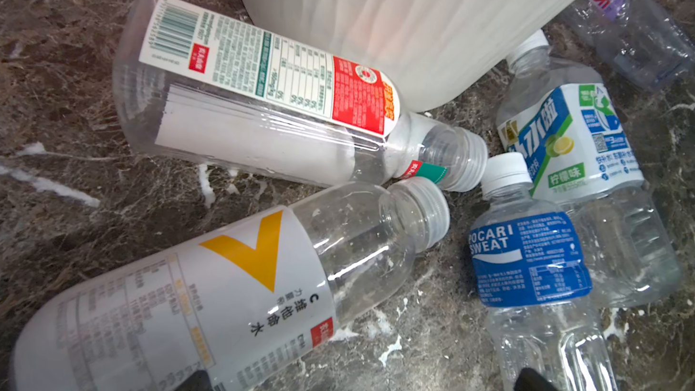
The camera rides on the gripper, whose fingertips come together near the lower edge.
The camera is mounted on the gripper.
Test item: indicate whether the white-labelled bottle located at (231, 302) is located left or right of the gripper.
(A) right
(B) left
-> B
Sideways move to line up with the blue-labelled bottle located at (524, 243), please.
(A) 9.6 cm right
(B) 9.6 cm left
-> A
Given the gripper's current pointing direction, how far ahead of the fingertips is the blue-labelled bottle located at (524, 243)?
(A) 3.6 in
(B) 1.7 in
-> A
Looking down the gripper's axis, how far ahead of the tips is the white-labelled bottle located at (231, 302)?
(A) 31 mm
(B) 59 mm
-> A
